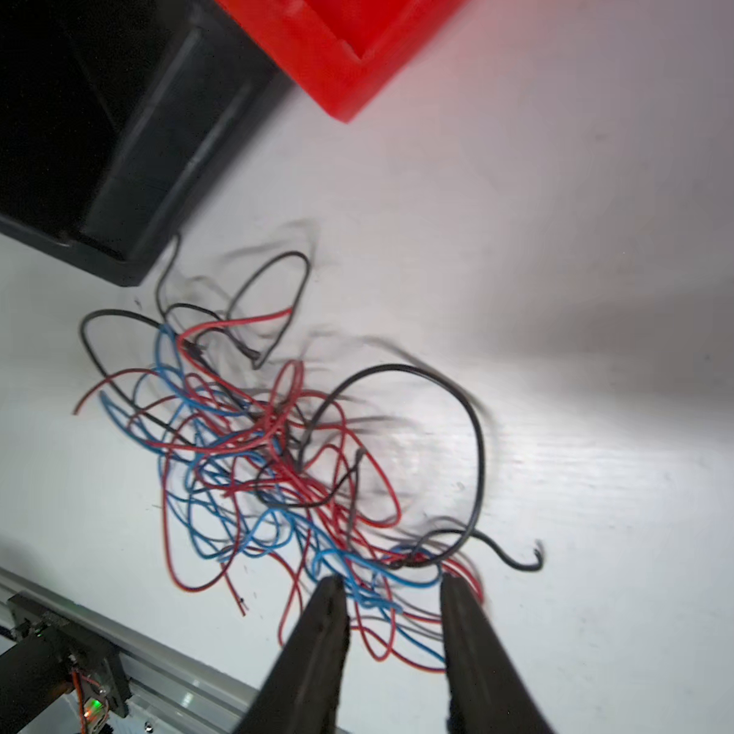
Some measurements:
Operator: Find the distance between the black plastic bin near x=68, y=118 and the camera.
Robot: 17.7 cm.
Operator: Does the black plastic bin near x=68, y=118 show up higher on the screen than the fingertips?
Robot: Yes.
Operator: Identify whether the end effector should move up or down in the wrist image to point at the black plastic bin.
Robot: Up.
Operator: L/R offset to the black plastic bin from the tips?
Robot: 13.8 cm to the left.
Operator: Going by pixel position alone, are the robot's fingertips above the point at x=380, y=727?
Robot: Yes.
